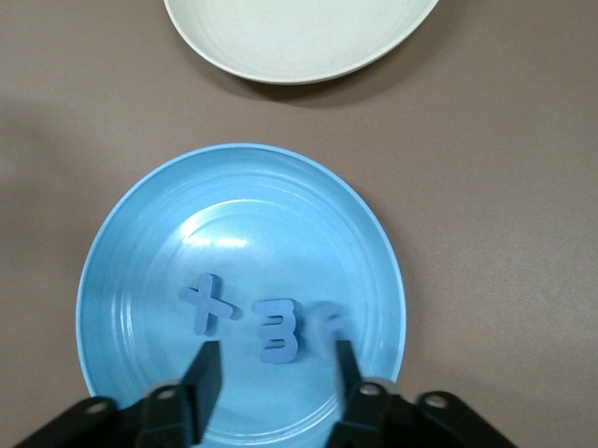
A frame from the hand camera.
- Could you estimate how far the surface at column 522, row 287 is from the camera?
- ~8.2in
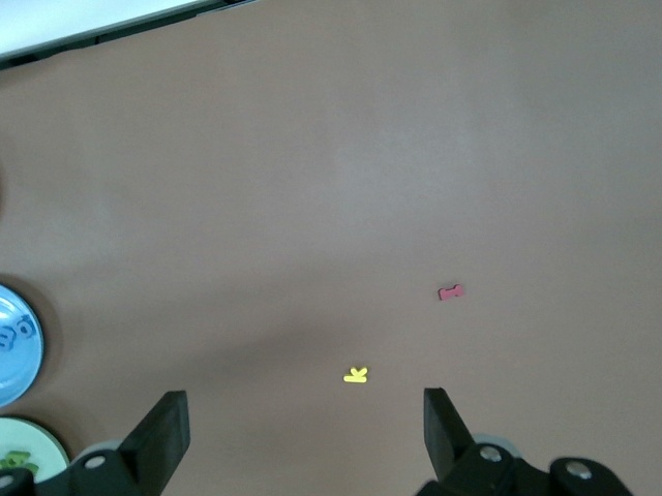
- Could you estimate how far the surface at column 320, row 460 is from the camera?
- ~24.0in
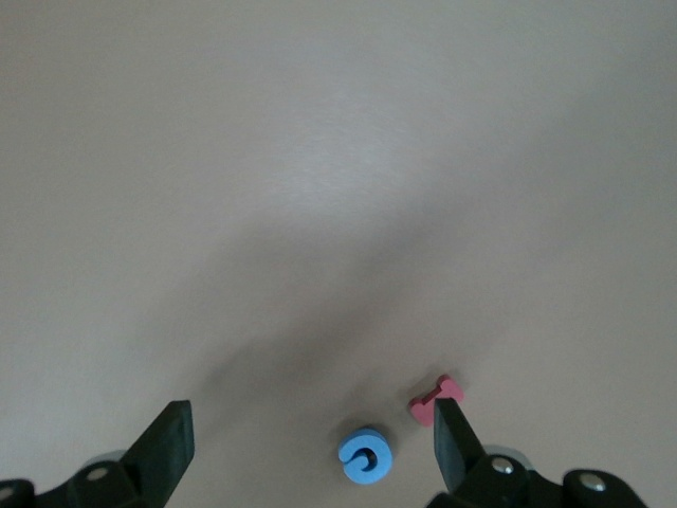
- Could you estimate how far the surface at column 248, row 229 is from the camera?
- ~9.5in
